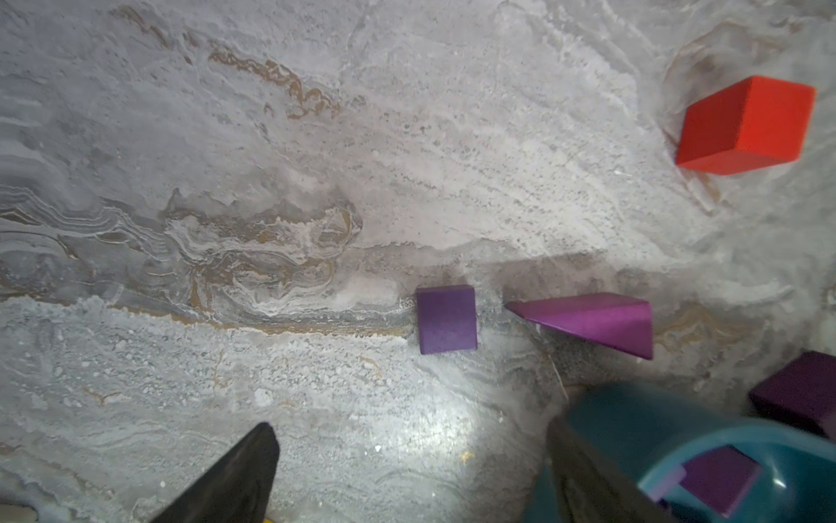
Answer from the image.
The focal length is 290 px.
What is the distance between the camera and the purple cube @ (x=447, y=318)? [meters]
I'd estimate 0.144 m.
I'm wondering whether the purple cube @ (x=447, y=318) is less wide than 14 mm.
no
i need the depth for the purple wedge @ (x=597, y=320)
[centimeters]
The purple wedge @ (x=597, y=320) sits about 13.1 cm away.
